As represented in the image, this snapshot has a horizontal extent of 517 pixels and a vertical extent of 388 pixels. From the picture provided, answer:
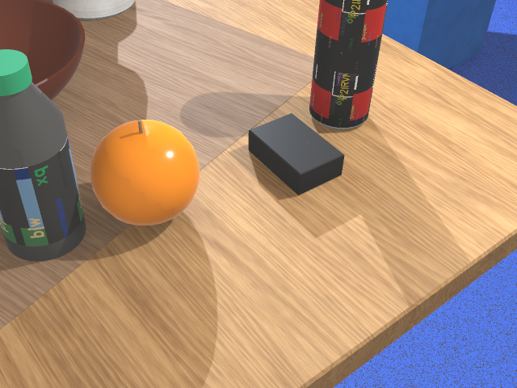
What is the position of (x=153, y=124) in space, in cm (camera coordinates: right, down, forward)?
(-7.3, -4.9, 45.3)

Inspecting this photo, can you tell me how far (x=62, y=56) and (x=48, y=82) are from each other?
0.320 ft

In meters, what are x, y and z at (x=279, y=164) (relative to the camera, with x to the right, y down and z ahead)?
(0.017, -0.023, 0.510)

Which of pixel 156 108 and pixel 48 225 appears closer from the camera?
pixel 48 225

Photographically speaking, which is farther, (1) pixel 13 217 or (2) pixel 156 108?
(2) pixel 156 108

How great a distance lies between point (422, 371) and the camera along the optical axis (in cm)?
118.1

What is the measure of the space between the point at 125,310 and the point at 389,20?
1.588 metres

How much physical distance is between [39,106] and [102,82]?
0.234 meters

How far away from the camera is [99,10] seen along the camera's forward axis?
69.8 centimetres

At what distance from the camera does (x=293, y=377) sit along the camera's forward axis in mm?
386

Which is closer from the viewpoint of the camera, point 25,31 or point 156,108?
point 156,108

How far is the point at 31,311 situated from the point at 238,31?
39.5 cm

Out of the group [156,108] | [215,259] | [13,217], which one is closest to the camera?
[13,217]

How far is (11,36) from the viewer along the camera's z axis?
0.630 meters

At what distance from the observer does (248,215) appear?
48.8 cm

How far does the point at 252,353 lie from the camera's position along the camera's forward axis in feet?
1.305

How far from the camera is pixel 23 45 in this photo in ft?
2.058

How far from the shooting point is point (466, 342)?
1231mm

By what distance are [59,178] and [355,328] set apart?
211 mm

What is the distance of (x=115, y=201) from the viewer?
1.433ft

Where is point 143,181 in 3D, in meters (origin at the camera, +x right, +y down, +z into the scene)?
(-0.076, -0.008, 0.428)

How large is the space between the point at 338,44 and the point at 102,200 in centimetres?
22.0

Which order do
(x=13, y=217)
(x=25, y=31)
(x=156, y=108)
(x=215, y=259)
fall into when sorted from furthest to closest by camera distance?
(x=25, y=31)
(x=156, y=108)
(x=215, y=259)
(x=13, y=217)
